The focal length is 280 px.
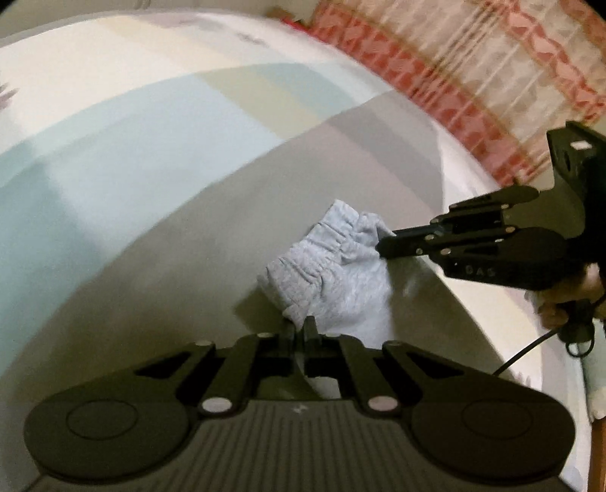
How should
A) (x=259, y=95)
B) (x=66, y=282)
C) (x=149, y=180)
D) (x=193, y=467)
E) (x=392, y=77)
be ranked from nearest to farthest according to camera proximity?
(x=193, y=467)
(x=66, y=282)
(x=149, y=180)
(x=259, y=95)
(x=392, y=77)

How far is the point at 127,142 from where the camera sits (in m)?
0.20

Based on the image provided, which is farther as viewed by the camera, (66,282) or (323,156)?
(323,156)

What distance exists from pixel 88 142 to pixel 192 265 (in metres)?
0.15

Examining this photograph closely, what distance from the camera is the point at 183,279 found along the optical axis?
0.16 meters

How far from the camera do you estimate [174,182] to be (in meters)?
0.20

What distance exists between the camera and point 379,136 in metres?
0.46

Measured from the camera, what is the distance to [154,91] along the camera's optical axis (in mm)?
252

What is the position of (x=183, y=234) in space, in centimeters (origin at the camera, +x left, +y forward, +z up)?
(7.7, 17.8, 1.3)

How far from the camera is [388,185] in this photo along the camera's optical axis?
1.173 ft

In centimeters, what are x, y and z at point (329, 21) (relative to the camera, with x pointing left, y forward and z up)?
(-23.8, 162.6, 179.0)

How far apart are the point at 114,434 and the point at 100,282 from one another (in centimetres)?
12.3

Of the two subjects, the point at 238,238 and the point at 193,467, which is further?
the point at 238,238

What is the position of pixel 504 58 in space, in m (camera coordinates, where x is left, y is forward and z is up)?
(-1.502, 1.267, 1.429)

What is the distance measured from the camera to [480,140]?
1753 mm

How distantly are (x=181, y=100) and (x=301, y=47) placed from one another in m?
0.59

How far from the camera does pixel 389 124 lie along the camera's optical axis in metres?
0.54

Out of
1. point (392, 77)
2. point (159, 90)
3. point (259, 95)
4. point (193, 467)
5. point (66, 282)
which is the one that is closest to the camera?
point (193, 467)

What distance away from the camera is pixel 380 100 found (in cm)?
64.9

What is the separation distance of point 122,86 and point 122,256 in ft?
0.75

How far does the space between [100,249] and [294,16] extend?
7.329 feet

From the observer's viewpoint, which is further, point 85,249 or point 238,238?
point 238,238

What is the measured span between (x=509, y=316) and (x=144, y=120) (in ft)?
1.80
